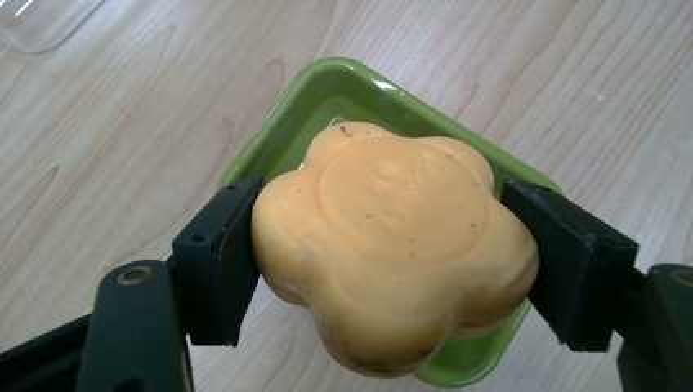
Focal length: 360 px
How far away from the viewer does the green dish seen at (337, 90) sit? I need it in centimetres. I'd say 15.8 centimetres.
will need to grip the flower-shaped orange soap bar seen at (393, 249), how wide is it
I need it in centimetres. roughly 5.1 centimetres
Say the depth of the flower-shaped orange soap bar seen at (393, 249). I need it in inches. 2.6 inches from the camera.
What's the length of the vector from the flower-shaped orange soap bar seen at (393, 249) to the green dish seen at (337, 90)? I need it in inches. I'd say 4.3 inches.
